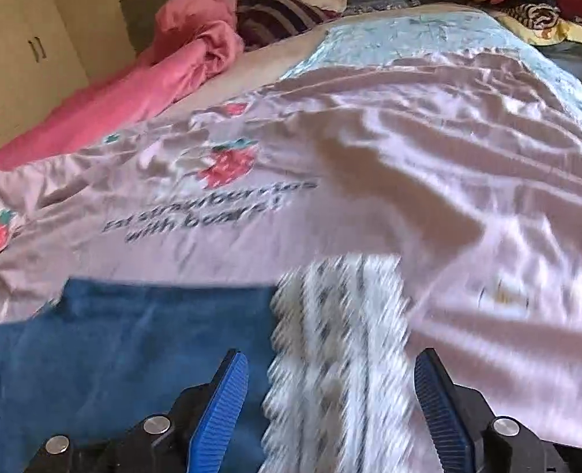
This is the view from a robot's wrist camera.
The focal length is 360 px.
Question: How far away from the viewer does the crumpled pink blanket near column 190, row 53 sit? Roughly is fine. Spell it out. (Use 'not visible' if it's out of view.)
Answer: forty inches

